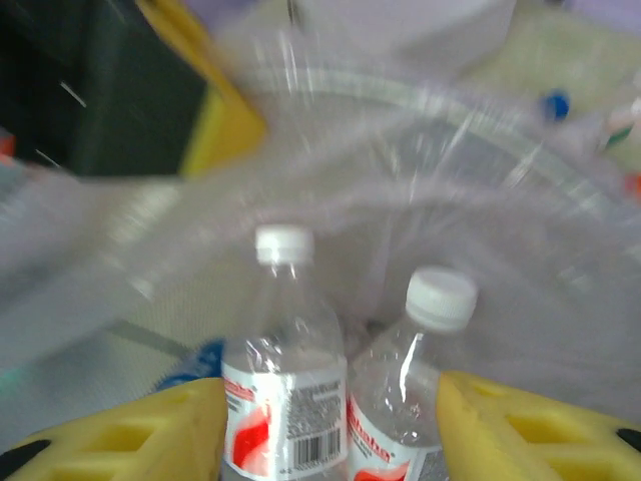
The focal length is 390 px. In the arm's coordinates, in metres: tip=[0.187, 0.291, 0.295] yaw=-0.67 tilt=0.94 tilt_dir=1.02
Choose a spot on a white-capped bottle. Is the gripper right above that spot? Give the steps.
White-capped bottle: at (283, 373)
Going straight down, the gripper lands at: (366, 423)
Offset right in the picture ≈ -0.035 m
Offset up in the picture ≈ 0.020 m
Picture right, in the arm's axes = (cos(yaw), sin(yaw)) = (cos(-0.67), sin(-0.67)) = (0.784, -0.621)
Picture up, in the arm's axes = (-sin(yaw), cos(yaw)) = (0.621, 0.784)
Move = offset right * picture right + offset up * picture up = -0.035 * (0.784, -0.621) + 0.020 * (0.621, 0.784) = (-0.015, 0.037) m
Goal = tip + move = (0.187, 0.291) + (-0.015, 0.037) = (0.172, 0.328) m
Distance to move = sqrt((-0.015)^2 + 0.037^2) = 0.040 m
Lined up (within 0.02 m)? 0.040 >= 0.02, so no
